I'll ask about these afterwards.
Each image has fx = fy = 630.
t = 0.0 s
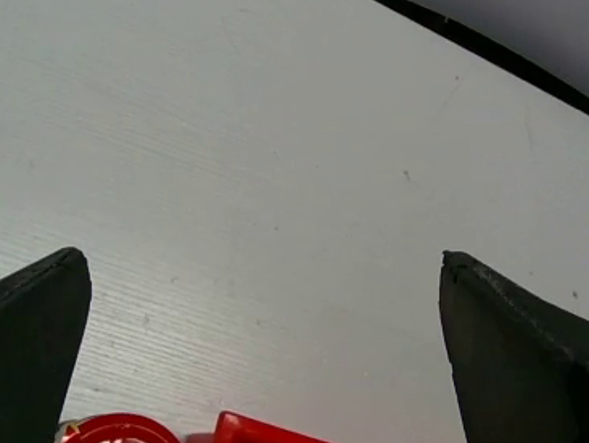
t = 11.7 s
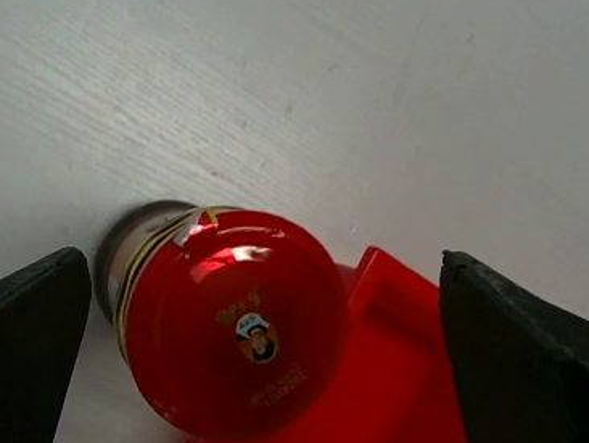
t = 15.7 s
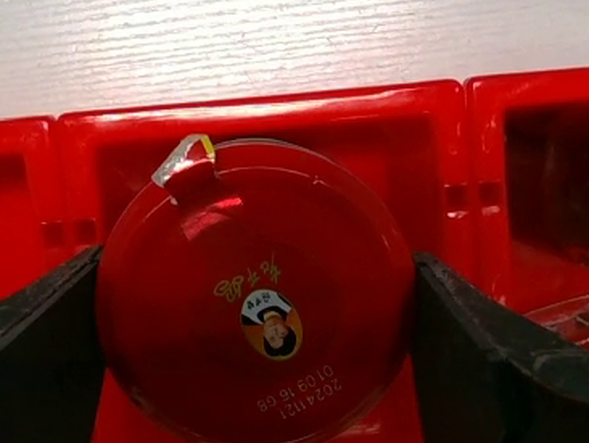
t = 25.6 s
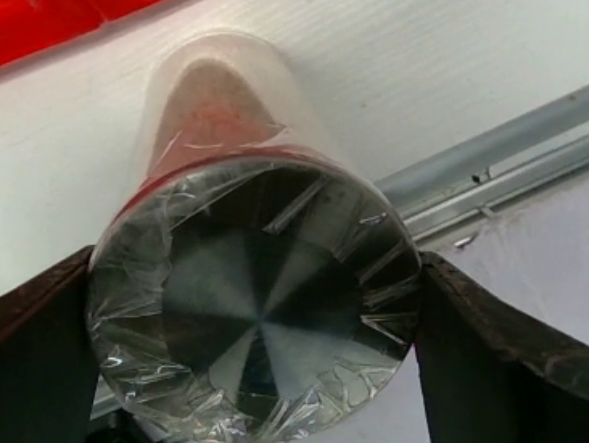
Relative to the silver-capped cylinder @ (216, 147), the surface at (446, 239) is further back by 17.8 cm.
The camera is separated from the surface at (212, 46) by 24.2 cm.
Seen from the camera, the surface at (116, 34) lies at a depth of 24.6 cm.
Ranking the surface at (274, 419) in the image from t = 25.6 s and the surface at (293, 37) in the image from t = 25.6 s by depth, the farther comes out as the surface at (293, 37) in the image from t = 25.6 s.
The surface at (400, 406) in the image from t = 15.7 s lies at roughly 27.3 cm from the camera.
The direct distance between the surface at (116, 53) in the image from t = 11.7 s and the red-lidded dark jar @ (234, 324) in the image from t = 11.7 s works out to 16.9 cm.
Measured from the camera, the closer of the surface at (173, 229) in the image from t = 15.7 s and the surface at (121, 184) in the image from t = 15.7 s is the surface at (173, 229) in the image from t = 15.7 s.
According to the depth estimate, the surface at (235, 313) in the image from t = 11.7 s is 17.6 cm from the camera.
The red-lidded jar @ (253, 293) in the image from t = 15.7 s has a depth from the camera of 12.6 cm.
